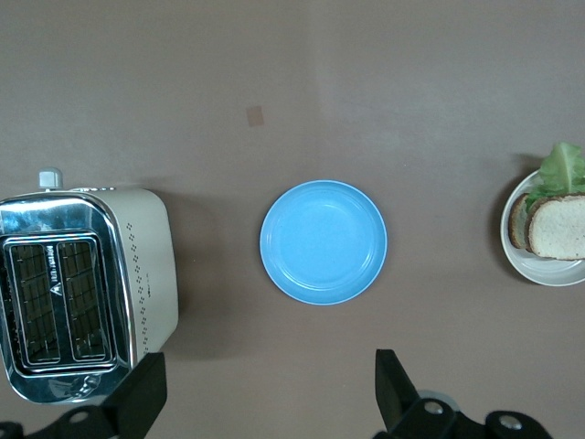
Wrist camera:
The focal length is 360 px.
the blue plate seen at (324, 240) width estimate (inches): 7.8
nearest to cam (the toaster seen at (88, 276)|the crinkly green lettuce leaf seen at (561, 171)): toaster
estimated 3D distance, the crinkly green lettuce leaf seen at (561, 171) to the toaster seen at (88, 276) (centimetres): 66.7
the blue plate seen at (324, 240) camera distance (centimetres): 56.8
